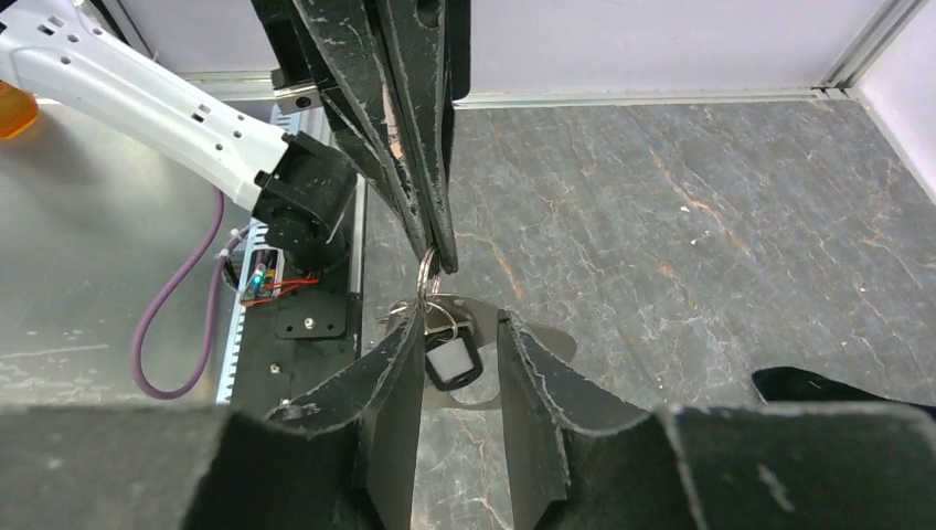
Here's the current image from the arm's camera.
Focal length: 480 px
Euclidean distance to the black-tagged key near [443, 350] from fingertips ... 2 centimeters.
